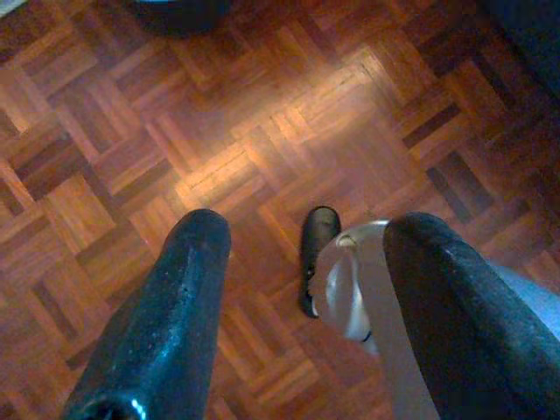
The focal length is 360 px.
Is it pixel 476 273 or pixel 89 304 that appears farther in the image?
pixel 89 304

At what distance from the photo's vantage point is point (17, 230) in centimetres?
65.9

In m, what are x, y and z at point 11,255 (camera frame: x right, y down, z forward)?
(-0.505, 0.090, 0.658)

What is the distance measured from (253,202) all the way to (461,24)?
51.1 centimetres

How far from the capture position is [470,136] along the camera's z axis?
25.81 inches

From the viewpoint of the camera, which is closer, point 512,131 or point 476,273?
point 476,273

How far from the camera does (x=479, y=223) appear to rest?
661mm

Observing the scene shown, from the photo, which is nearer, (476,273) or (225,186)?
(476,273)

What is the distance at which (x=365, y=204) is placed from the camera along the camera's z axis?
0.655 meters

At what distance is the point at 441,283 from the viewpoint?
0.235 feet

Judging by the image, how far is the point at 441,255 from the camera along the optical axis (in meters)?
0.075

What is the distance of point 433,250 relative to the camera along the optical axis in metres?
0.078

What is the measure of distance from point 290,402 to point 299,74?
2.012 ft

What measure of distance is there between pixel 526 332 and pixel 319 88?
0.643 metres

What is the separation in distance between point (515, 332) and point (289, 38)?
68.3 cm

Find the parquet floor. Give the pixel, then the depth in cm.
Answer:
(131, 131), 65.9 cm

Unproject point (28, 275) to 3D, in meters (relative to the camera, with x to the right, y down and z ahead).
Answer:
(-0.473, 0.126, 0.657)

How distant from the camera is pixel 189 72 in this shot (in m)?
0.654
